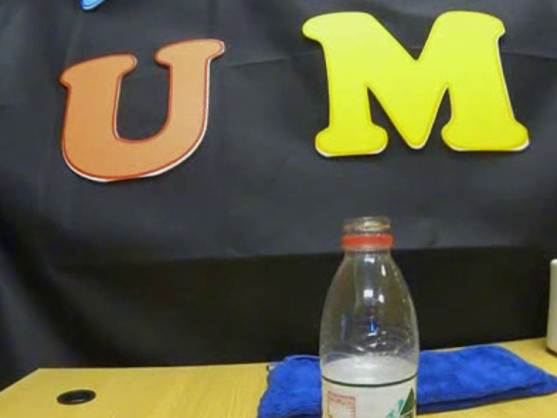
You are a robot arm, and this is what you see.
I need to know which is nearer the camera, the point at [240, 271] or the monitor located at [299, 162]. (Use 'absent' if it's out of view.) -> absent
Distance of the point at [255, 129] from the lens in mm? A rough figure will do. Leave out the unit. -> 679
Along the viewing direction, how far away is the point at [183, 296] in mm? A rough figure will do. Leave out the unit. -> 650
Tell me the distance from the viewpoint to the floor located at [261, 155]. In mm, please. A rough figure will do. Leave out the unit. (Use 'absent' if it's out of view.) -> absent
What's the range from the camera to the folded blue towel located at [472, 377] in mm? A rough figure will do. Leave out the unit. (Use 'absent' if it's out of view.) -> 433
